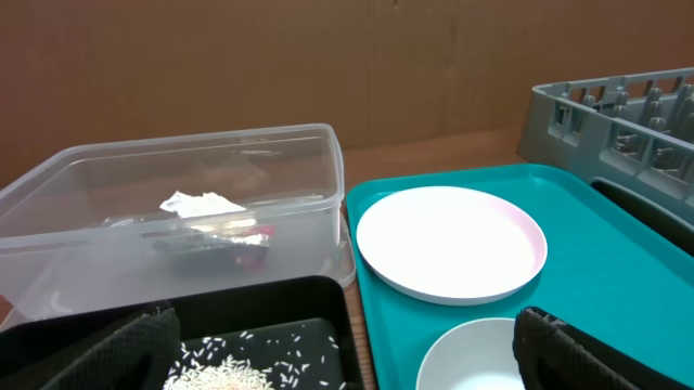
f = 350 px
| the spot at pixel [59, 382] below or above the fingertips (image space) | Below. |
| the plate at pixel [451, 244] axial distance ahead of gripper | 24.1 cm. |
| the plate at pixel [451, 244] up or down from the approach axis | Down. |
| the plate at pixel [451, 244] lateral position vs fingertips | Right 10.9 cm. |
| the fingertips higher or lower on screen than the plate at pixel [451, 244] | Lower. |
